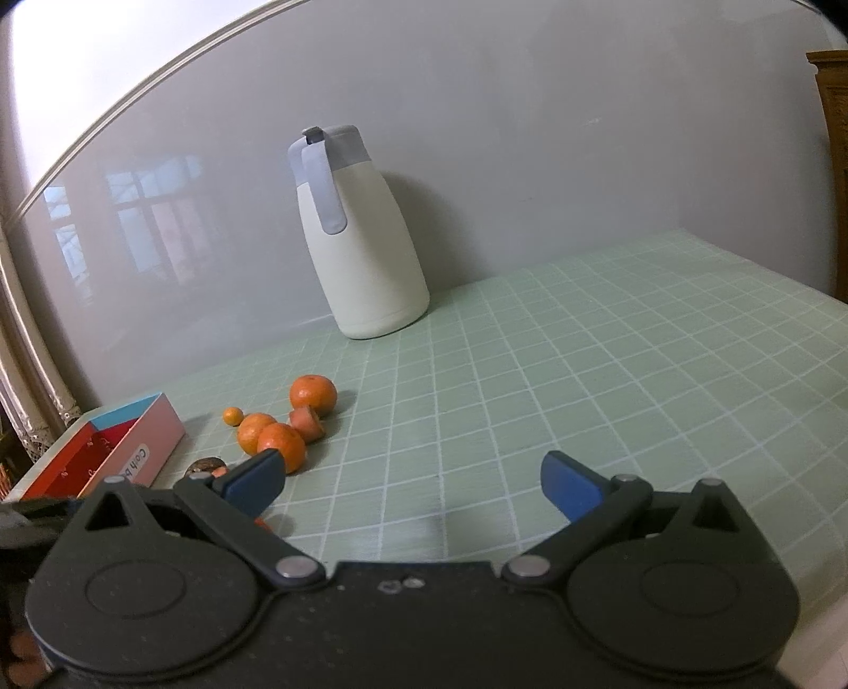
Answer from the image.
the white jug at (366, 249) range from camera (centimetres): 44.3
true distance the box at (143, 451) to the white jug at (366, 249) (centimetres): 33.6
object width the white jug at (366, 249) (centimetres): 12.4
